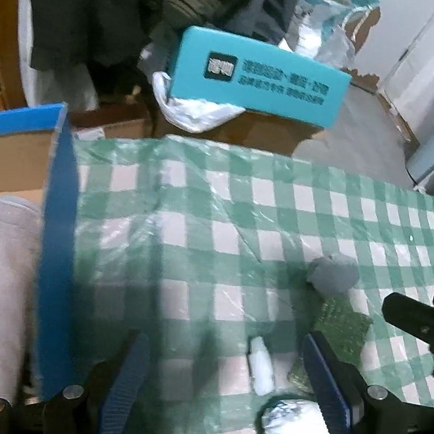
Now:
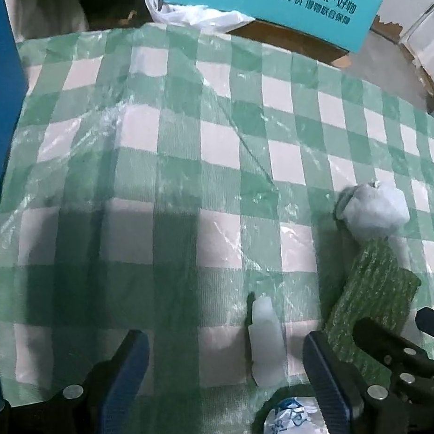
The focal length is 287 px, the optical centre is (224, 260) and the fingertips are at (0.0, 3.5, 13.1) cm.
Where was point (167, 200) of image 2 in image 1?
[195, 279]
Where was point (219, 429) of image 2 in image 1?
[232, 423]
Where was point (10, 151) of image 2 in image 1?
[74, 236]
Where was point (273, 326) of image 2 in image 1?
[265, 355]
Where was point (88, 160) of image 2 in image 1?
[141, 252]
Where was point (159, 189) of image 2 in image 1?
[190, 272]
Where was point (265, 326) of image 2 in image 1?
[260, 356]
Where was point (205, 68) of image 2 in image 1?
[212, 177]
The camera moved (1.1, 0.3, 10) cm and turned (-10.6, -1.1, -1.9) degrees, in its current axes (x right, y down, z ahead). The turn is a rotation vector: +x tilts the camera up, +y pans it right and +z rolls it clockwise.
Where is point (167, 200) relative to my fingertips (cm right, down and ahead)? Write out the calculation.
In image 1: (195, 279)
Lens distortion: small
Without the rotation = (195, 279) rotated by (10.6, 1.1, 1.9) degrees = (201, 225)
Shift in x = 201 - 167 = 34 px
Pixels from centre = 201 - 224 = -23 px
Depth = (focal length * move right - pixels from centre * move ahead) / shift = (287 * 1.1 - (-23) * 10) / 34 = (315.7 - (-230)) / 34 = 545.7 / 34 = 16.1 cm
Right of the camera ≈ -3.3 cm
Down from the camera ≈ -3.5 cm
From the fingertips = (right, down, depth) - fingertips = (-3.3, -3.5, 16.1) - (0.0, 3.5, 13.1) = (-3.3, -7.0, 3.0) cm
Would the fingertips close on that exact spot? no
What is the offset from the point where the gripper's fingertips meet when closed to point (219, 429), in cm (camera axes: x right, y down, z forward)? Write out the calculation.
In image 1: (232, 423)
Lens distortion: too large to triangulate
Depth ≈ 14.4 cm
Right of the camera ≈ -0.3 cm
Down from the camera ≈ 9.7 cm
From the fingertips = (right, down, depth) - fingertips = (-0.3, 9.7, 14.4) - (0.0, 3.5, 13.1) = (-0.3, 6.2, 1.3) cm
Would the fingertips close on that exact spot? no
